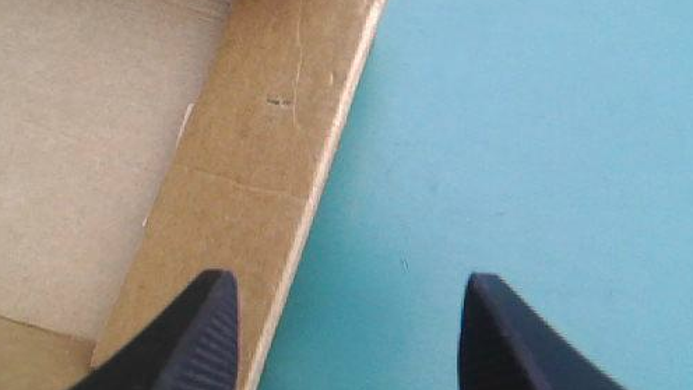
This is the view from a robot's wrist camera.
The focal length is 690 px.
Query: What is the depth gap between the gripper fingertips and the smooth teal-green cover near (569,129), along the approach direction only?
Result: About 20.8 cm.
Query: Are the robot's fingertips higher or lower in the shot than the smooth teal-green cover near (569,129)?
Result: Lower.
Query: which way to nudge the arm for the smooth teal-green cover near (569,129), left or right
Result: Right.
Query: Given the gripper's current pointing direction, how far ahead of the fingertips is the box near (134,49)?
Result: About 21.4 cm.
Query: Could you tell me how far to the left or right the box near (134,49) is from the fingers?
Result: Left 9.9 cm.
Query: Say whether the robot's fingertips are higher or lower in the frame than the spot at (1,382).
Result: Higher.
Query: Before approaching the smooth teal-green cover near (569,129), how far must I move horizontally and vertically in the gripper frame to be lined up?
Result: Right 10.6 cm, down 3.9 cm.
